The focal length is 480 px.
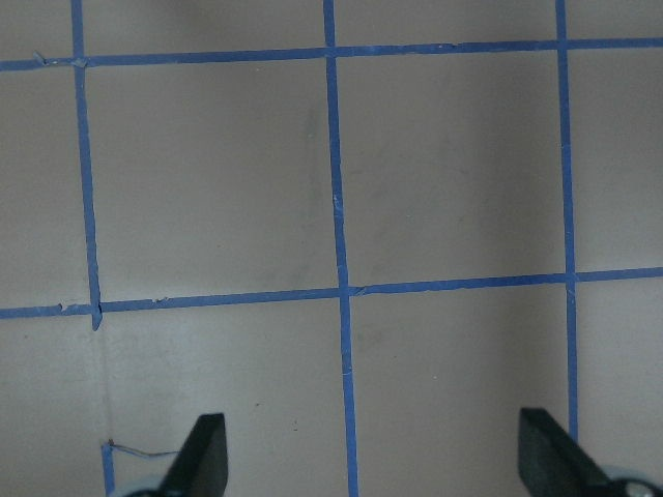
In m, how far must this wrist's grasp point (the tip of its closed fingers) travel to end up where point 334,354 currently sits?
0.34

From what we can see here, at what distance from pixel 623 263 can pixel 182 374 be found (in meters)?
0.47

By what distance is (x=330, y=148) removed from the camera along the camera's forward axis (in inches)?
19.04

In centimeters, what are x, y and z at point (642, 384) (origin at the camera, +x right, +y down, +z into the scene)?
(33.3, 14.7, 51.7)

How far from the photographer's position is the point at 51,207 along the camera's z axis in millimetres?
470

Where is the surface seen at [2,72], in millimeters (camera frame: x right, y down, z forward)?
(-319, -169, 461)

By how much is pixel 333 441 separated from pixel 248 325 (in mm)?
150

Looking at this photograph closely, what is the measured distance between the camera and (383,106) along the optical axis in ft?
1.59

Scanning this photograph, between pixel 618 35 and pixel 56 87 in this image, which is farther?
pixel 618 35

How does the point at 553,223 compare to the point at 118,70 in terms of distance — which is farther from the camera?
the point at 553,223

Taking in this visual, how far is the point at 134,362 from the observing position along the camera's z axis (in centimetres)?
48.3

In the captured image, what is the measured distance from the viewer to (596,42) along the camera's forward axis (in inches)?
19.42

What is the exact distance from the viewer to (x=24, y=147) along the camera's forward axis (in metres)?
0.47

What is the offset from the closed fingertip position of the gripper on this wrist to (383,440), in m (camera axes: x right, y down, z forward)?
(0.041, 0.143, 0.343)

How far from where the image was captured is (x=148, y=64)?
469 millimetres

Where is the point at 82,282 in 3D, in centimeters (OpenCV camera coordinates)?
(-24.8, 3.3, 47.6)

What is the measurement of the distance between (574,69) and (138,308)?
50.5 cm

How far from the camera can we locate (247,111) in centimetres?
47.7

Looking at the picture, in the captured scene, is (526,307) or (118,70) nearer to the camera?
(118,70)

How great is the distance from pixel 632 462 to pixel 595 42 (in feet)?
1.48

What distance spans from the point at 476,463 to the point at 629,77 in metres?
0.44

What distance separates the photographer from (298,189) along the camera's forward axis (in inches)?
19.05

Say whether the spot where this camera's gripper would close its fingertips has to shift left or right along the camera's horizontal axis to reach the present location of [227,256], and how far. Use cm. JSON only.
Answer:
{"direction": "left", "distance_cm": 11.8}

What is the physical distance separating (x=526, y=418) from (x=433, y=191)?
37.2 centimetres

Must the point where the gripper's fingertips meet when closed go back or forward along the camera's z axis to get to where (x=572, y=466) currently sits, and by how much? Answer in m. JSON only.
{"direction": "back", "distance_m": 0.048}
